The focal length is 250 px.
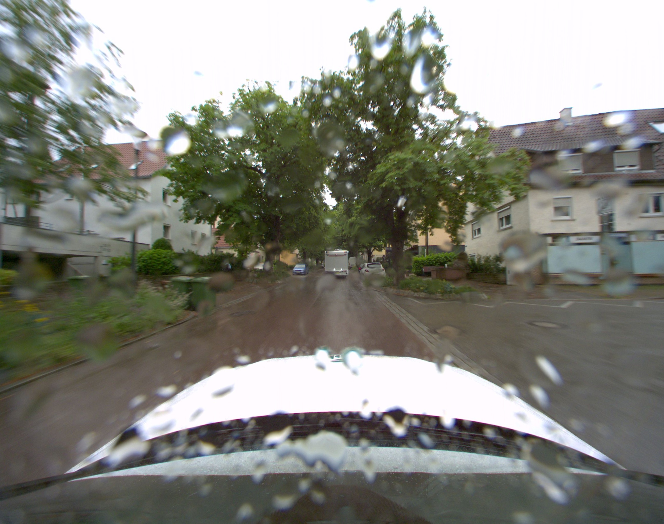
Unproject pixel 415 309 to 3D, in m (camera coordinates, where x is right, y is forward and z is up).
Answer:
(2.44, 7.70, -1.51)

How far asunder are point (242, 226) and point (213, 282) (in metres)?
11.4

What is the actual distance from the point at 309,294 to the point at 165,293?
5717 mm

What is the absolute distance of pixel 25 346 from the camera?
3.58 meters

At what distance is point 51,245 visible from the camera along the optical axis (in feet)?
37.1

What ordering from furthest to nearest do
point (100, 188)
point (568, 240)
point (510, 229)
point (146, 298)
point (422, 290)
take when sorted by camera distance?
1. point (510, 229)
2. point (568, 240)
3. point (422, 290)
4. point (146, 298)
5. point (100, 188)

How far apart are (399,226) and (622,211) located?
1197cm

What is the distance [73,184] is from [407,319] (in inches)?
320

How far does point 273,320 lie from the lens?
6.70 m

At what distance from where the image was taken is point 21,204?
3.69 metres

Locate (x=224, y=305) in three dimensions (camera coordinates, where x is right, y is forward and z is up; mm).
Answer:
(-4216, 9339, -1667)

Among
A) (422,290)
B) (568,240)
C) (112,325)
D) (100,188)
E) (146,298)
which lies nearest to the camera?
(112,325)

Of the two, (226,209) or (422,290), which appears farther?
(226,209)

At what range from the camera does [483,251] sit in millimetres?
19044

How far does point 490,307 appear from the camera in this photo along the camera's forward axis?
25.9 feet

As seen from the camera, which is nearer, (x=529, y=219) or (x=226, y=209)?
(x=529, y=219)

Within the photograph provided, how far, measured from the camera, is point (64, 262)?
539 inches

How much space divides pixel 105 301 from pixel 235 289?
9.33m

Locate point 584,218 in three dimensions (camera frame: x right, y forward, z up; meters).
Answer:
(13.37, 13.43, 2.25)

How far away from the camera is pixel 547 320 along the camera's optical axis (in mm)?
6017

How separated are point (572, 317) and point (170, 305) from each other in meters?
10.5

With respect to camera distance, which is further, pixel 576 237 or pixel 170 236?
pixel 170 236

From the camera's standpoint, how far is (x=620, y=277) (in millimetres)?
13234
